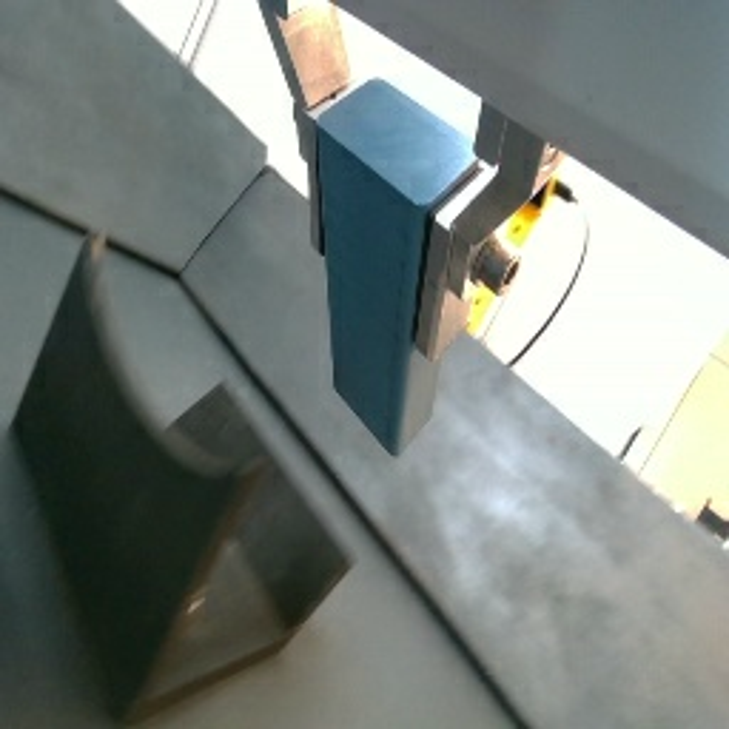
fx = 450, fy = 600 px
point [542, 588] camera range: 0.32m.
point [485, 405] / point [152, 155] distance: 0.41m.
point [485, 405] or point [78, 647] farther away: Point [485, 405].
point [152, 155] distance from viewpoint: 0.49m.
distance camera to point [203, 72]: 0.91m.
